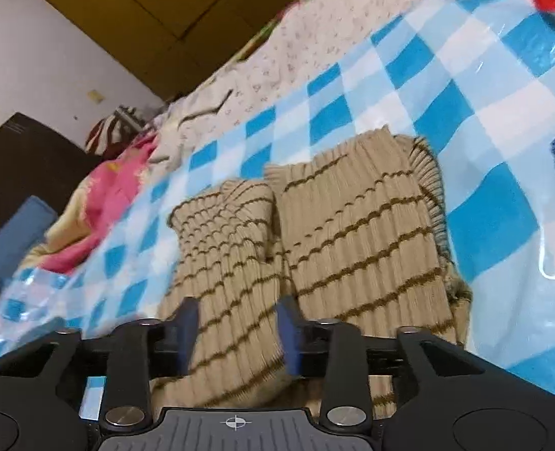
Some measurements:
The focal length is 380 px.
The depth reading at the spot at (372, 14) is 20.8 inches.
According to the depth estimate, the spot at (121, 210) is 34.3 inches from the camera.
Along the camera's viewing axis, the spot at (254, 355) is 8.2 inches out.
